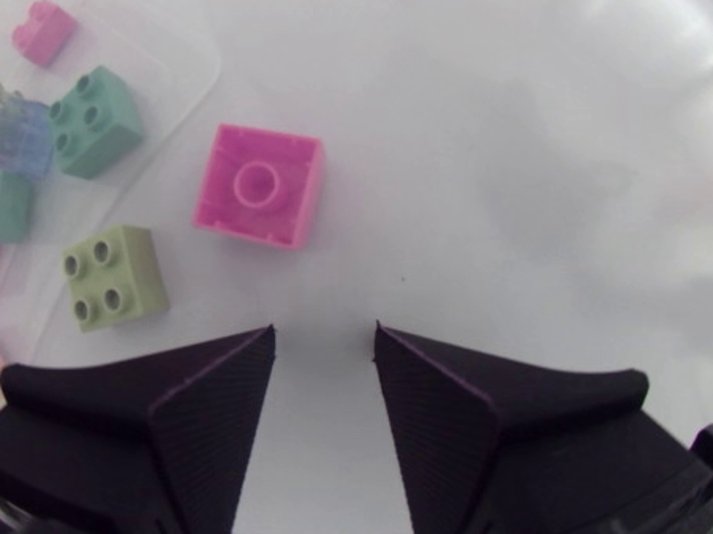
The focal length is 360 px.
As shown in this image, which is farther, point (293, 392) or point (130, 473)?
point (293, 392)

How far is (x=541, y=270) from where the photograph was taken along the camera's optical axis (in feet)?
0.378

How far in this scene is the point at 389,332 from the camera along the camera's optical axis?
3.73 inches

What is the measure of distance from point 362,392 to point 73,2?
0.249 m

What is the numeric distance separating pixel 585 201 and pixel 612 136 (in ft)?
0.112

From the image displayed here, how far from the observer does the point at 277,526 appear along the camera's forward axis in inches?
4.70

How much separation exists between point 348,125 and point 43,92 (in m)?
0.160

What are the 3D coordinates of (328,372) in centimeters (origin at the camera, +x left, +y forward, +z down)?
(0.9, 11.7, 3.5)

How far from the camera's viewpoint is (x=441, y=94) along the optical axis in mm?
113

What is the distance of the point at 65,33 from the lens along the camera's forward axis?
0.347 ft

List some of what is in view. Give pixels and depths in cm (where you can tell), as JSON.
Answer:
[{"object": "mint-green four-stud brick", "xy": [90, 124], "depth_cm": 9.1}, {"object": "pale lilac brick", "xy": [21, 138]}, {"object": "pale olive-green four-stud brick", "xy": [113, 278], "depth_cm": 9.6}, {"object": "bright pink square duplo brick", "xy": [255, 184], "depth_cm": 9.8}, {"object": "clear plastic container", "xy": [174, 78]}, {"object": "small pink brick", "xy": [41, 29]}]

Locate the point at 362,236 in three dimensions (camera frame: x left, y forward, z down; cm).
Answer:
(-0.2, 11.5, -1.0)

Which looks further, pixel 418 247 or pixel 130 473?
pixel 418 247

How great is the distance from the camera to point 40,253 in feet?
0.380

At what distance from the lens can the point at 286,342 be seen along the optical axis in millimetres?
117

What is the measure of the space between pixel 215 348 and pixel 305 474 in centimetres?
7.7

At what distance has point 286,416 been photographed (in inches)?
4.63
